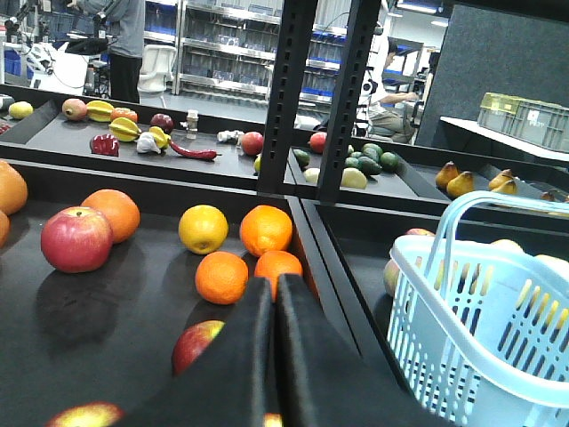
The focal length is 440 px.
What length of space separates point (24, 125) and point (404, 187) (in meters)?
1.124

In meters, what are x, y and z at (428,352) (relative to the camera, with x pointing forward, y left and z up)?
(0.466, -0.161, -0.165)

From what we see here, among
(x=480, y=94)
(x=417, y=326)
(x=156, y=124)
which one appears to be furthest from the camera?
(x=480, y=94)

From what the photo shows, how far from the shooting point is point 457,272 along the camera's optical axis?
0.588 m

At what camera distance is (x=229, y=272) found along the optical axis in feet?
1.965

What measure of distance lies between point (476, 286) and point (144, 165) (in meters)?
0.692

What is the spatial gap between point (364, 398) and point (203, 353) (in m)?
0.032

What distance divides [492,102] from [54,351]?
9.615 ft

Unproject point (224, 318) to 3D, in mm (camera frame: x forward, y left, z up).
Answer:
(592, 67, -165)

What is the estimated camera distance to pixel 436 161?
5.689 feet

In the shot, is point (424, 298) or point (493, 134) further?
point (493, 134)

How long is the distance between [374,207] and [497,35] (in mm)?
2706

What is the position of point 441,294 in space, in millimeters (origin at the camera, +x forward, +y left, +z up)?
(441, -166, -99)

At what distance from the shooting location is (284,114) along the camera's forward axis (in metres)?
0.868

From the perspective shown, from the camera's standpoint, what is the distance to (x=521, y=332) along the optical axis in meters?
0.561

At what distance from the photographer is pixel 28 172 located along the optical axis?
0.837 m

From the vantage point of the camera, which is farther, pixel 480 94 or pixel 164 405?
pixel 480 94

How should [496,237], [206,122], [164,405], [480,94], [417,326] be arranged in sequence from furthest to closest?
[480,94] > [206,122] > [496,237] > [417,326] > [164,405]

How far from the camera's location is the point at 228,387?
6.7 centimetres

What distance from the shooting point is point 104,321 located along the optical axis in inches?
21.50

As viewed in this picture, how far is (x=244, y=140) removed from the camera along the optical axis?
1.424 meters

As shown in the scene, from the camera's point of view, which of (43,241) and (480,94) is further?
(480,94)

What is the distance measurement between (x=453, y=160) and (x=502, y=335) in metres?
1.251
